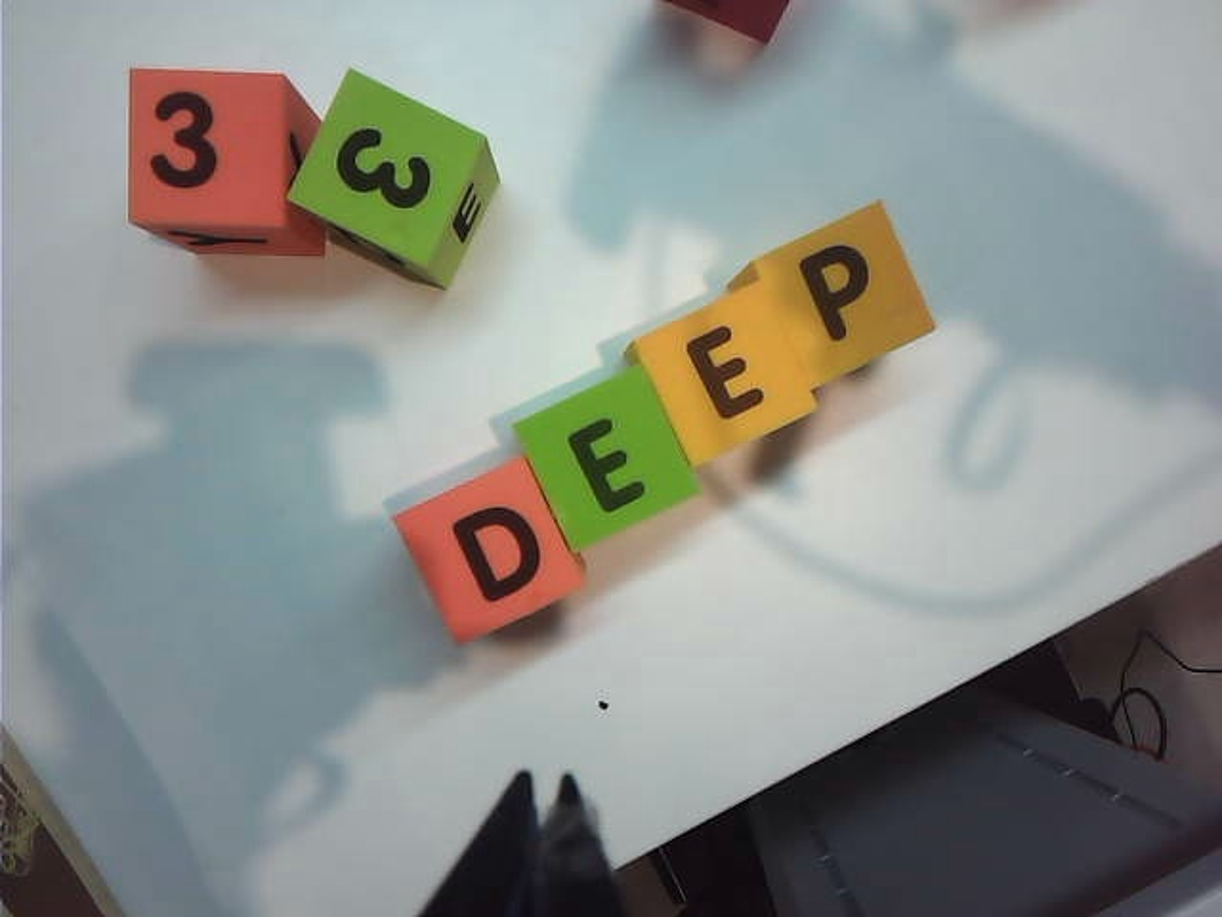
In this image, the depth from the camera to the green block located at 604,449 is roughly 11.9 in.
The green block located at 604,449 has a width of 1.9 in.
